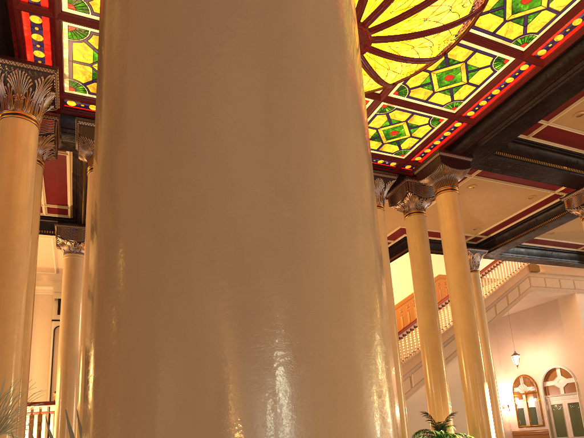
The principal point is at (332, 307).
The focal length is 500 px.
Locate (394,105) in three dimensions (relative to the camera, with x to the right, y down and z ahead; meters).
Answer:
(0.82, -2.70, 6.63)

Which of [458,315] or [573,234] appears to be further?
[573,234]

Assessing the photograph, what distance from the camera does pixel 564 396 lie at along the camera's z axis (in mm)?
17014

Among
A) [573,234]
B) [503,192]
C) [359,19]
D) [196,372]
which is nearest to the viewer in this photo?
[196,372]

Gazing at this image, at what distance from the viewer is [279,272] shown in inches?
18.0

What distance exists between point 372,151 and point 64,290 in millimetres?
5667

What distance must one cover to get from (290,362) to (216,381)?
7cm

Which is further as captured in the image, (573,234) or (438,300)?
(438,300)

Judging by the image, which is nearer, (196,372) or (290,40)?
(196,372)

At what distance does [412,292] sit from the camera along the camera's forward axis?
60.4ft

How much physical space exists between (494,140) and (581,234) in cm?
654

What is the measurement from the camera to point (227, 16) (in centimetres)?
51

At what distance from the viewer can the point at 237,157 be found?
1.56 ft

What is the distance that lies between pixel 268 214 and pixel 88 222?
6.20 meters

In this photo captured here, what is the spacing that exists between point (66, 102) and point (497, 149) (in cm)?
594

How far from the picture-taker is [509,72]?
6.20 metres

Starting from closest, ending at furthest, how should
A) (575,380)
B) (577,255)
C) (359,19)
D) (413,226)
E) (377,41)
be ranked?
(359,19)
(377,41)
(413,226)
(577,255)
(575,380)

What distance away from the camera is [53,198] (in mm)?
8355

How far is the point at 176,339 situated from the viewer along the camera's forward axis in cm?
43

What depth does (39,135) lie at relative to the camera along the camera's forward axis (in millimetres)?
5710

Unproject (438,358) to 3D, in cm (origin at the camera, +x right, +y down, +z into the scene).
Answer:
(166, 79, 762)

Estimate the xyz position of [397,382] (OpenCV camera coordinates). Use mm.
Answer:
(981, 1086, 7176)

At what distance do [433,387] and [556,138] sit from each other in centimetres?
443
